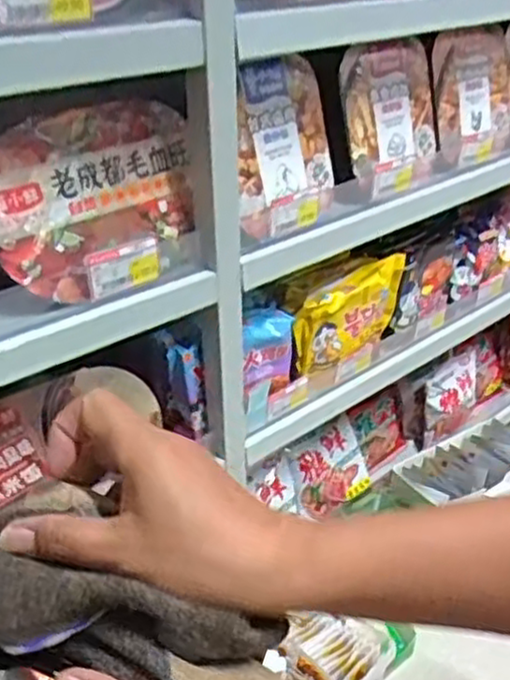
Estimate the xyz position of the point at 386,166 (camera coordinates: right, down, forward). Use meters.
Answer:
(0.144, -0.179, 0.835)

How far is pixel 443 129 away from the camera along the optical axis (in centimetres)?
88.0

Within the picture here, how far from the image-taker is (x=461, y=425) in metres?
1.19

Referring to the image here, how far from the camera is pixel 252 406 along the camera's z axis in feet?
2.74

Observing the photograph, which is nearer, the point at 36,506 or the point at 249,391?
the point at 36,506

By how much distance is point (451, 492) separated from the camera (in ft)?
3.50

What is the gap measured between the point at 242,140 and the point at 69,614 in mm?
494

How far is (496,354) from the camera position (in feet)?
4.31

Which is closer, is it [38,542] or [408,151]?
[38,542]

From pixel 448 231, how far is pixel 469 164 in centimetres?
13.3

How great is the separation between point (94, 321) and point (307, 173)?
10.69 inches

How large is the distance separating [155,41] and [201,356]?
1.012 ft

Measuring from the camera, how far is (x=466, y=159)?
0.91 m

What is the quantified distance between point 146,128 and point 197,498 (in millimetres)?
411

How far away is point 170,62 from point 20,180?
5.52 inches

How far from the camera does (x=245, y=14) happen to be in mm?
618

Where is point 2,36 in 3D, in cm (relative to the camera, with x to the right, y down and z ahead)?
(-15.1, -17.8, 51.6)

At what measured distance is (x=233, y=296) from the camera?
0.73m

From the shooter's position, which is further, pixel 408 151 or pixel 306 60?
pixel 408 151

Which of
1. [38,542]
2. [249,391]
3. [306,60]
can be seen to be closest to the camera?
[38,542]

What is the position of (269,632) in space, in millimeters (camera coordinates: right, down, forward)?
(6, 141, 336)

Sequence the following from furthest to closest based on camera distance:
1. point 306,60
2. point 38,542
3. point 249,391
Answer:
point 249,391, point 306,60, point 38,542

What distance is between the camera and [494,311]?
1.11 m
